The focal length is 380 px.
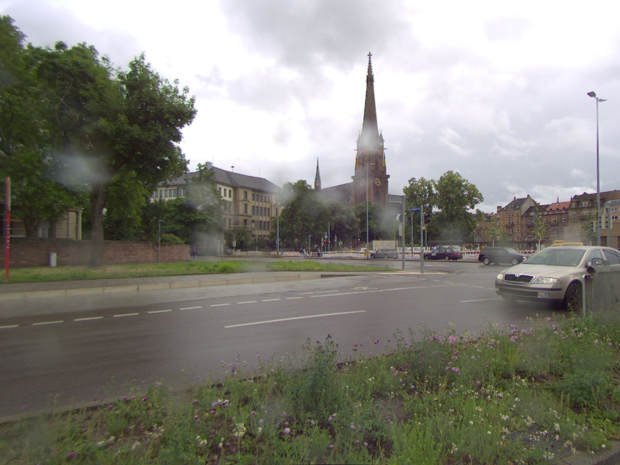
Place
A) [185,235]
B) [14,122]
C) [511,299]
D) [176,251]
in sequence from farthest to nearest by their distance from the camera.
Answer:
[185,235]
[176,251]
[14,122]
[511,299]

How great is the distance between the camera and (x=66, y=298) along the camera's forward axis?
12249 millimetres

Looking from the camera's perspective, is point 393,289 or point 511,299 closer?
point 511,299

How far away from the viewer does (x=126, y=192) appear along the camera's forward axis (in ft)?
118

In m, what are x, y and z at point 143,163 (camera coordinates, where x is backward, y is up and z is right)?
(-19.50, 3.27, -8.19)

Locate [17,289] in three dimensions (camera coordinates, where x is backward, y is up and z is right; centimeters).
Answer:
(-1189, -162, -862)

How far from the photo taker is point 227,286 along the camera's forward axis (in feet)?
48.0

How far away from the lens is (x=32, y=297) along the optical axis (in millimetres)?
11877

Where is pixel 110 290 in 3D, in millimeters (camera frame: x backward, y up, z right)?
(-12881, -1831, -6472)

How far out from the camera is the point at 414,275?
15.5m

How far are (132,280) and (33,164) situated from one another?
69.0ft

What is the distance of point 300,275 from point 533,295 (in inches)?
351

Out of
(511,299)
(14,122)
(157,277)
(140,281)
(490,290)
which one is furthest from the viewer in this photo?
(14,122)

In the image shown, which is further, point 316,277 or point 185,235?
point 185,235

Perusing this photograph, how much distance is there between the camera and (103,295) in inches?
502

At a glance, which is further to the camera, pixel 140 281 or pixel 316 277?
pixel 316 277

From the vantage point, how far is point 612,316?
6356 mm

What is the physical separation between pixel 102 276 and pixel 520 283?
47.2ft

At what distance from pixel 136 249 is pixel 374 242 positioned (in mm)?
35609

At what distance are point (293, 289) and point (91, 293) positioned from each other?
6415 millimetres

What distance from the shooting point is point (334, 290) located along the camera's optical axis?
11431 mm

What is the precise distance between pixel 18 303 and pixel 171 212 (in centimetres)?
4904

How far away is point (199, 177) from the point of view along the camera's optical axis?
65848 mm
